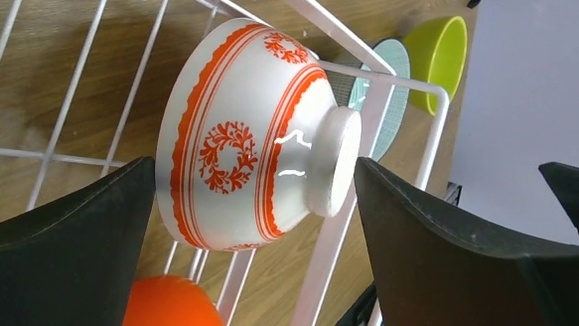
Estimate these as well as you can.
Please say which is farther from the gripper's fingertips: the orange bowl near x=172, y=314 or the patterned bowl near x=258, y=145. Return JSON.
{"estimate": "orange bowl"}
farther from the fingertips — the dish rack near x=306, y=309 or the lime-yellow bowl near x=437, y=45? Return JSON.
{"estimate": "lime-yellow bowl"}
